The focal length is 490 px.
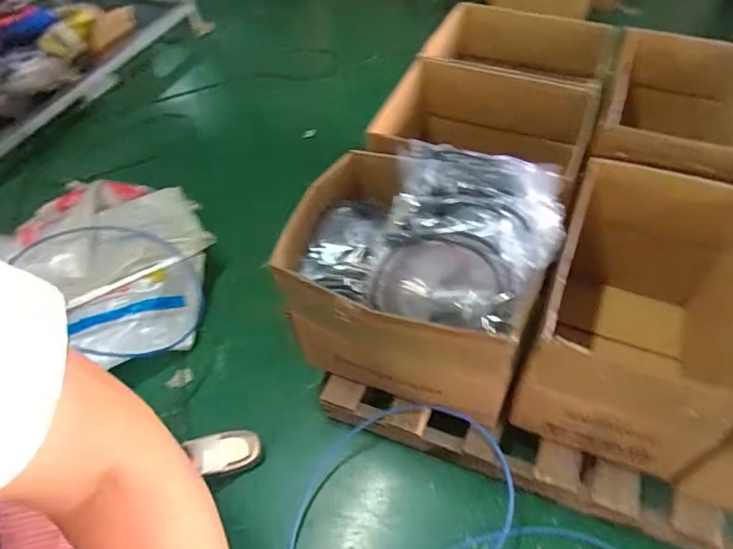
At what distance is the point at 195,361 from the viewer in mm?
1405

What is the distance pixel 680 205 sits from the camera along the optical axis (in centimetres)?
102.0

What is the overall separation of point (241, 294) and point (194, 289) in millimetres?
128

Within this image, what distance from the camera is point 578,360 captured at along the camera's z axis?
2.534ft

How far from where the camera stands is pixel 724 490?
858mm

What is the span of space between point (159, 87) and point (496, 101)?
1818 millimetres

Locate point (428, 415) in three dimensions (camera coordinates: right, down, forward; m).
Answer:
(0.145, 0.321, 1.103)

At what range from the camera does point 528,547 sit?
101.8 cm

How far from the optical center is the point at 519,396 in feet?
3.205

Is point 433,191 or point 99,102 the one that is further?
point 99,102

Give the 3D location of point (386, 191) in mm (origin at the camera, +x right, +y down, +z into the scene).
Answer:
(49, -188, 1108)

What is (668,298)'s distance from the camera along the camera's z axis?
1.207 meters

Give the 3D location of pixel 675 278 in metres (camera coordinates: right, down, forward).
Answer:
(0.783, 0.011, 1.153)

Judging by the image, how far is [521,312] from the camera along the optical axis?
2.720 ft

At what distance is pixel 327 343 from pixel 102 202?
0.974 metres

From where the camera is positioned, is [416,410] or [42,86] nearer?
[416,410]

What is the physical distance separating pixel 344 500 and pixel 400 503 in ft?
0.422

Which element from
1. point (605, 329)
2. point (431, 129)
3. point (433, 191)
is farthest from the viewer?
point (431, 129)

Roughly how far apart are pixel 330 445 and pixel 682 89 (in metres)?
1.410

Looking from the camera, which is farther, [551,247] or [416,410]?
[416,410]

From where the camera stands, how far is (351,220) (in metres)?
1.129

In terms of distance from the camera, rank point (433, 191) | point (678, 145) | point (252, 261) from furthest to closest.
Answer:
1. point (252, 261)
2. point (678, 145)
3. point (433, 191)

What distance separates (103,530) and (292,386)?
1.030m
